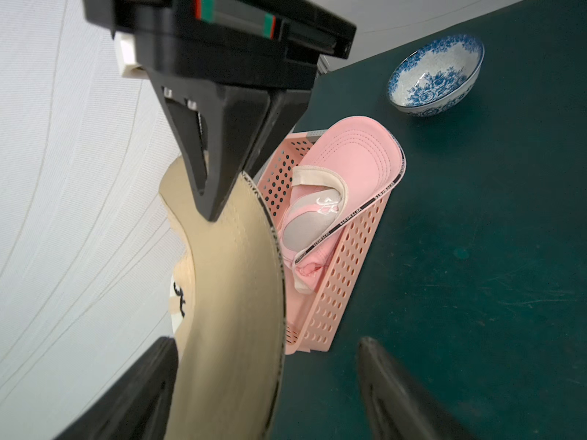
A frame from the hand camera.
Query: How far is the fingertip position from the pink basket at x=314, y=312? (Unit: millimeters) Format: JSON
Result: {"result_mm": 204}
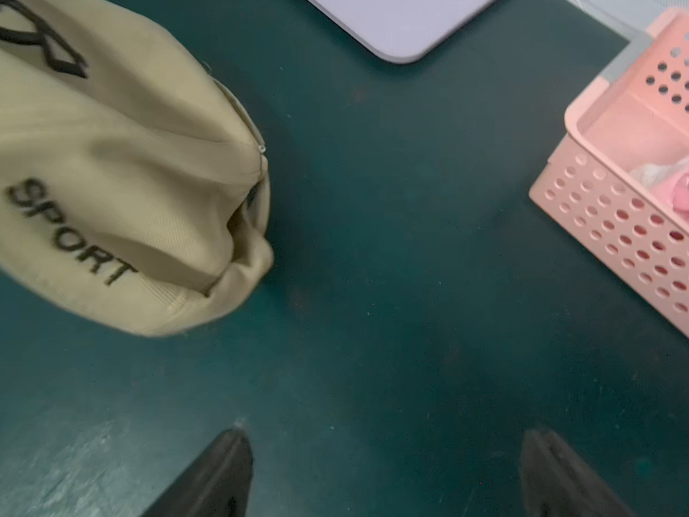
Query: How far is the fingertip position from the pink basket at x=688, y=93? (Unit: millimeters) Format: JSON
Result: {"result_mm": 448}
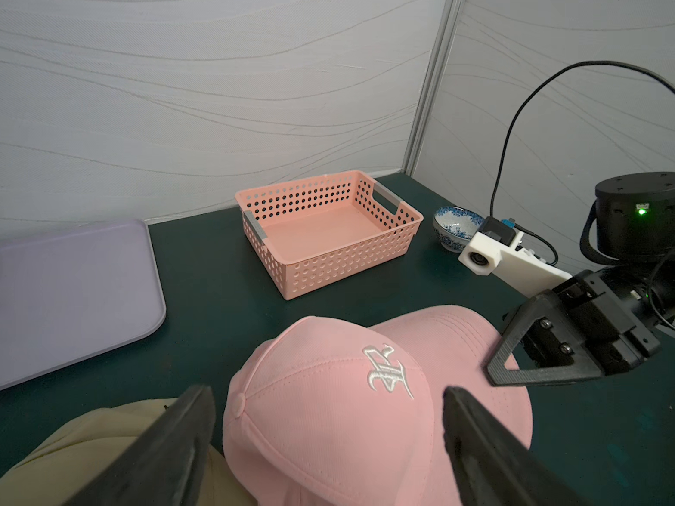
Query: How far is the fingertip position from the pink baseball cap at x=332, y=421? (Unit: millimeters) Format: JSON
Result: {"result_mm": 70}
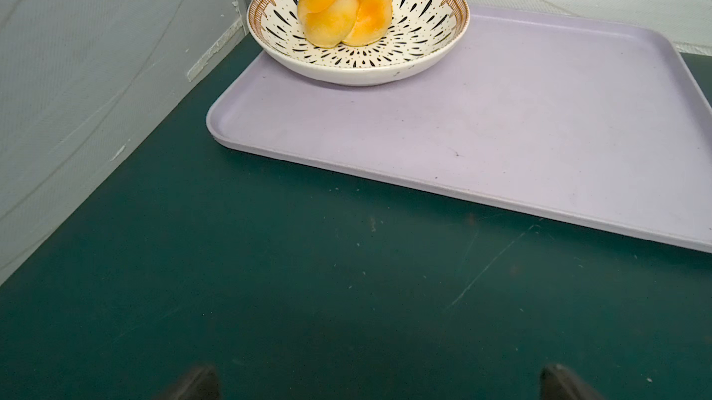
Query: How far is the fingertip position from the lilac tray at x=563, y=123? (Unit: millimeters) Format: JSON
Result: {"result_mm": 246}
